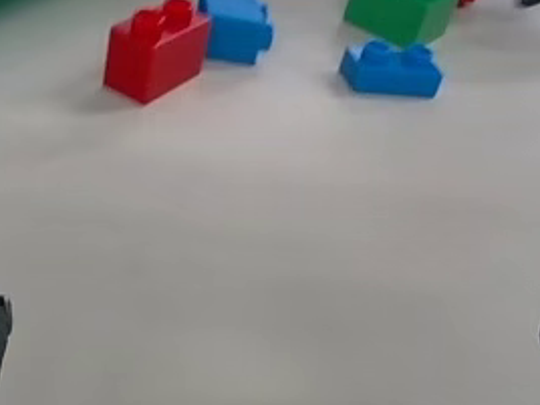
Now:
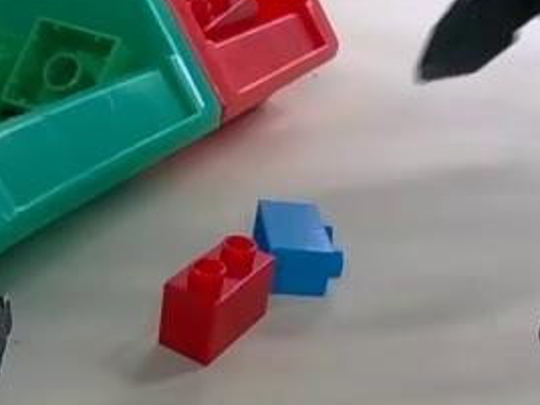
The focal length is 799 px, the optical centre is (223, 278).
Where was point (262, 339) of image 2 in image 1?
[196, 92]
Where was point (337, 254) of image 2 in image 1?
[268, 28]
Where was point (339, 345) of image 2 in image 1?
[261, 102]
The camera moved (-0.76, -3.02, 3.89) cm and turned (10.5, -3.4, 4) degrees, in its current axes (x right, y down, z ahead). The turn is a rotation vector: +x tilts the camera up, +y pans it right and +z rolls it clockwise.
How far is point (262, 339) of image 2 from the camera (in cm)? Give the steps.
Same point in image 1: (196, 92)
Lens distortion: small
Corrected for the turn = (196, 92) rotated by (-10.5, 3.4, -4) degrees = (236, 242)
Parallax in y = 242 − 339 = -97 px
Pixels from centre = 242 − 278 = -36 px
Depth = (focal length × move down − pixels from centre × move ahead) ÷ parallax = (799 × (-3.02) − (-36) × 3.89) ÷ (-97) = (-2412.98 − (-140.04)) ÷ (-97) = -2272.94 ÷ (-97) = 23.4 cm
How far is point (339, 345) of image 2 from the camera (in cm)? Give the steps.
Same point in image 1: (261, 102)
Lens distortion: small
Corrected for the turn = (261, 102) rotated by (-10.5, 3.4, -4) degrees = (300, 247)
Parallax in y = 247 − 345 = -98 px
Pixels from centre = 247 − 278 = -31 px
Depth = (focal length × move down − pixels from centre × move ahead) ÷ parallax = (799 × (-3.02) − (-31) × 3.89) ÷ (-98) = (-2412.98 − (-120.59)) ÷ (-98) = -2292.39 ÷ (-98) = 23.4 cm
